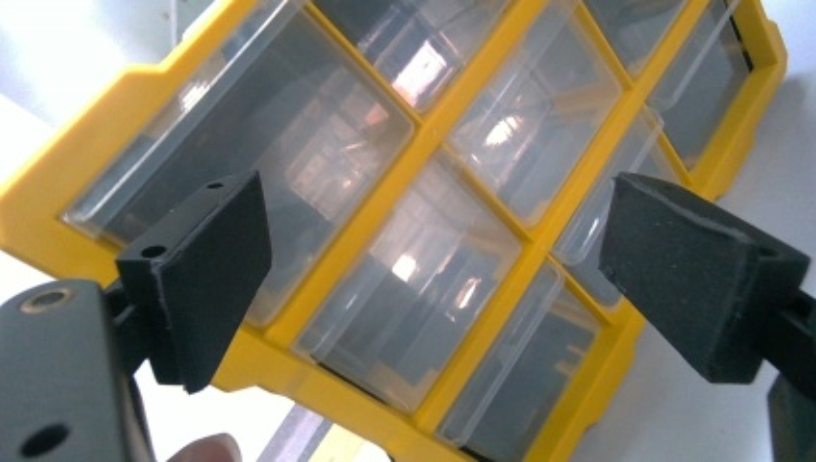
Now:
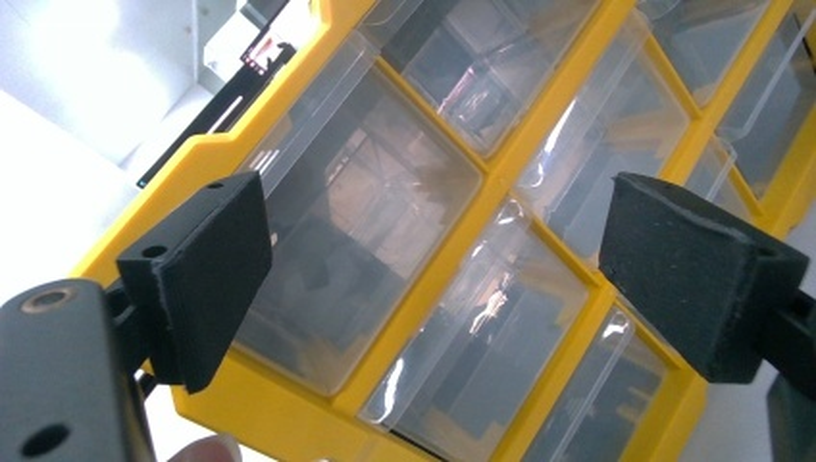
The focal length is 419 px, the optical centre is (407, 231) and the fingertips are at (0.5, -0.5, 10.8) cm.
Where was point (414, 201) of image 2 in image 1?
[344, 147]
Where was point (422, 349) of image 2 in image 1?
[351, 292]
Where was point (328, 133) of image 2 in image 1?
[257, 70]
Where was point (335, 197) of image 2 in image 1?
[265, 138]
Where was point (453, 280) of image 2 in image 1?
[383, 227]
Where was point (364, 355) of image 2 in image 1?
[295, 291]
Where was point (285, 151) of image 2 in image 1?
[213, 84]
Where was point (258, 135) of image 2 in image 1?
[189, 68]
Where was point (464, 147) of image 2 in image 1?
[397, 98]
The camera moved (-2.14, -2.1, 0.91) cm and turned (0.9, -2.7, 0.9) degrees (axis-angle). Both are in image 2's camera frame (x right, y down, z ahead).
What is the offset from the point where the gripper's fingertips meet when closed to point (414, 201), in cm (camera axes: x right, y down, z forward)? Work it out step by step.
Same point in image 1: (344, 147)
Lens distortion: small
Without the rotation = (344, 147) rotated by (-0.9, 2.7, -0.9) degrees = (363, 155)
Disparity in x = 363 - 414 = -51 px
Pixels from centre = 363 - 407 = -44 px
Depth = (focal length * move right - pixels from centre * move ahead) / disparity = (419 * (-2.14) - (-44) * 0.91) / (-51) = (-896.66 - (-40.04)) / (-51) = -856.62 / (-51) = 16.8 cm
Right of the camera = (x - centre x) * depth / focal length = (414 - 407) * 16.8 / 419 = 0.3 cm
Down from the camera = (y - centre y) * depth / focal length = (201 - 231) * 16.8 / 419 = -1.2 cm
Offset = (right, down, depth) - fingertips = (0.3, -1.2, 16.8) - (0.5, -0.5, 10.8) = (-0.2, -0.7, 6.0) cm
Would closing now pinch that exact spot? no
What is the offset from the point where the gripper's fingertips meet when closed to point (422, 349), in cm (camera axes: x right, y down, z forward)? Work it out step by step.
Same point in image 1: (351, 292)
Lens distortion: small
Without the rotation = (351, 292) rotated by (-0.9, 2.7, -0.9) degrees = (372, 299)
Disparity in x = 372 - 422 = -50 px
Pixels from centre = 372 - 407 = -35 px
Depth = (focal length * move right - pixels from centre * move ahead) / disparity = (419 * (-2.14) - (-35) * 0.91) / (-50) = (-896.66 - (-31.85)) / (-50) = -864.81 / (-50) = 17.3 cm
Right of the camera = (x - centre x) * depth / focal length = (422 - 407) * 17.3 / 419 = 0.6 cm
Down from the camera = (y - centre y) * depth / focal length = (349 - 231) * 17.3 / 419 = 4.9 cm
Offset = (right, down, depth) - fingertips = (0.6, 4.9, 17.3) - (0.5, -0.5, 10.8) = (0.1, 5.4, 6.5) cm
Would closing now pinch that exact spot? no
